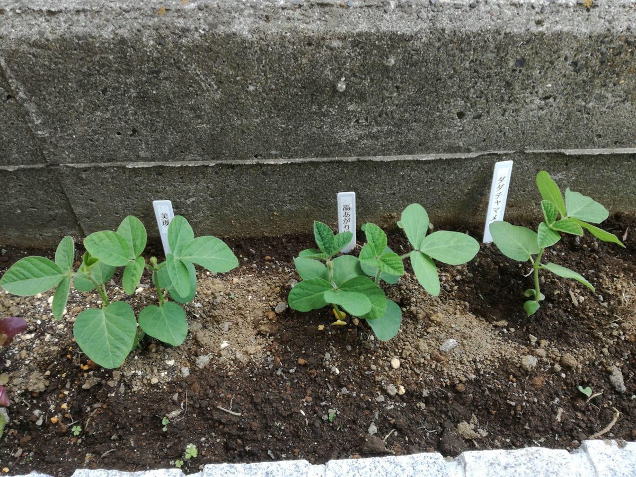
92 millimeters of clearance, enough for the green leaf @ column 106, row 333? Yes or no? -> Yes.
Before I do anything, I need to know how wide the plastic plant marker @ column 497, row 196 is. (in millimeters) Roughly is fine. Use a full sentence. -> Edge to edge, the plastic plant marker @ column 497, row 196 spans 22 millimeters.
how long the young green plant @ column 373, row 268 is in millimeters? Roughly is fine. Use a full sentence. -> The overall length of the young green plant @ column 373, row 268 works out to 202 millimeters.
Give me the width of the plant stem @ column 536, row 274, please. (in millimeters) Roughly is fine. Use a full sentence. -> The width across the plant stem @ column 536, row 274 works out to 4 millimeters.
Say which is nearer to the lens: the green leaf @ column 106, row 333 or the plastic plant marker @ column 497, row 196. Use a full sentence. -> Of the two, the green leaf @ column 106, row 333 and the plastic plant marker @ column 497, row 196, the one nearest the camera is the green leaf.
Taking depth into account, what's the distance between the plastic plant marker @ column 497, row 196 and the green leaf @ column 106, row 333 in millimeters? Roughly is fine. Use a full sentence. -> The vector from the plastic plant marker @ column 497, row 196 to the green leaf @ column 106, row 333 has a length of 490 millimeters.
